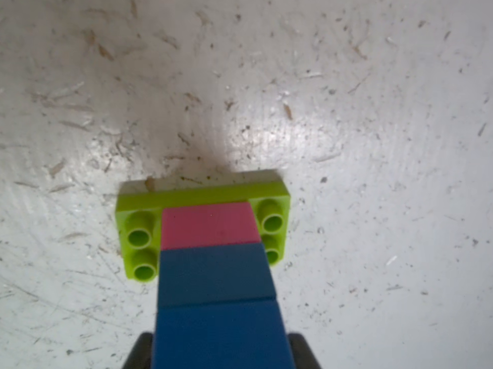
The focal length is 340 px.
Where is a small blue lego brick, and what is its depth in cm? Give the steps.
Position in the image: (225, 272)
Edges: (159, 279), (269, 270)
Apparent span = √((269 − 159)² + (279 − 270)²) = 110 px
Real span ≈ 3.0 cm
Depth = focal length × real span ÷ apparent span = 340 × 3.0 ÷ 110 = 9.3 cm
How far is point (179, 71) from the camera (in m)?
0.10
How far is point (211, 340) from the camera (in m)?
0.08
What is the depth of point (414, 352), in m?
0.21
